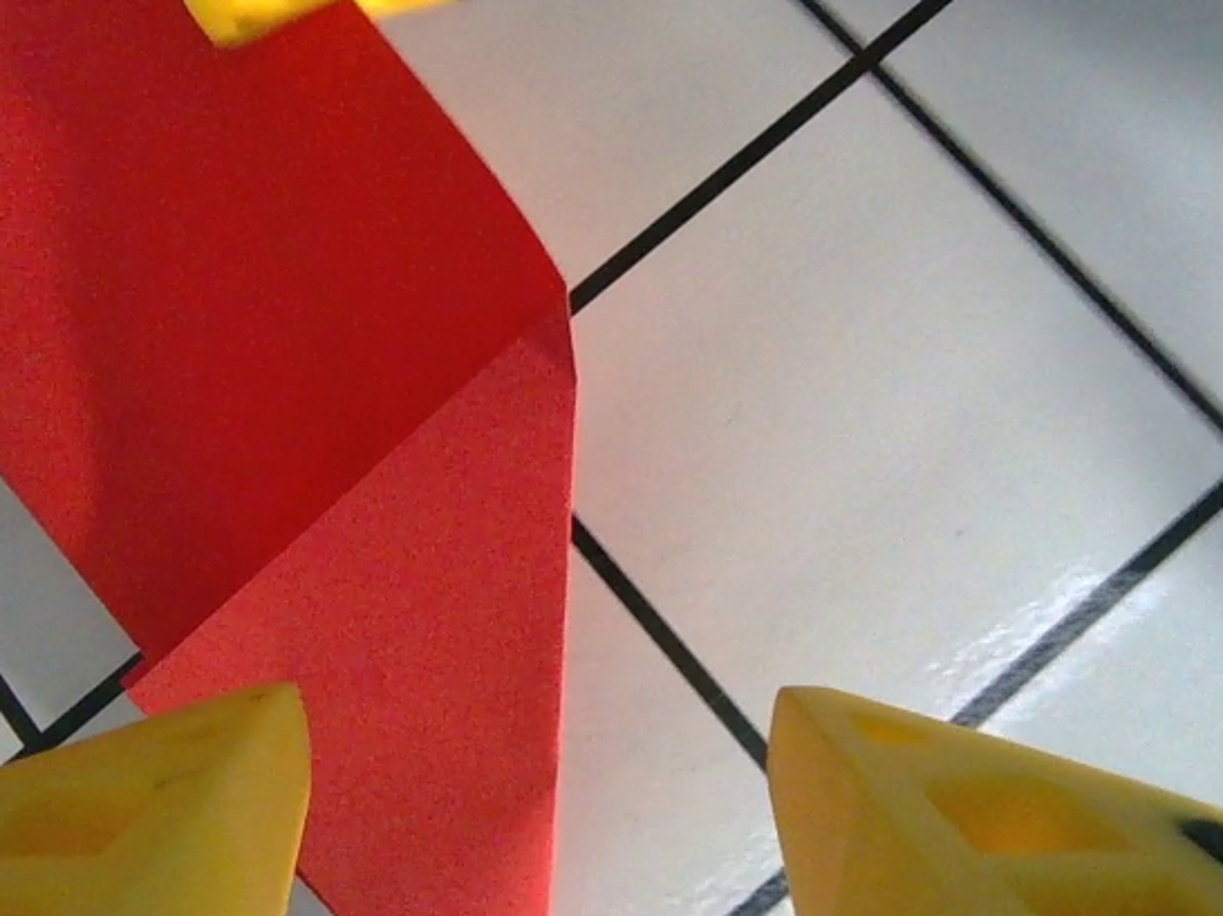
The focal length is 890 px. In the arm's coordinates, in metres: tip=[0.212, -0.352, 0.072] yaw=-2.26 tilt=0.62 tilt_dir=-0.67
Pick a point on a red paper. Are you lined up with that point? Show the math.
Red paper: pixel (225, 298)
Going straight down, the gripper lands at: (537, 674)
Gap right in the image ~ -0.047 m
Gap up in the image ~ 0.056 m
Image right, in the arm's axes = (cos(yaw), sin(yaw)) = (cos(-2.26), sin(-2.26)) = (-0.636, -0.772)
Image up, in the arm's axes = (-sin(yaw), cos(yaw)) = (0.772, -0.636)
Move = gap right * image right + gap up * image up = -0.047 * (-0.636, -0.772) + 0.056 * (0.772, -0.636) = (0.073, 0.001) m
Target = tip + move = (0.212, -0.352) + (0.073, 0.001) = (0.285, -0.351) m
Distance to move = sqrt(0.073**2 + 0.001**2) = 0.073 m
Lined up (within 0.02 m)? 0.073 >= 0.02, so no
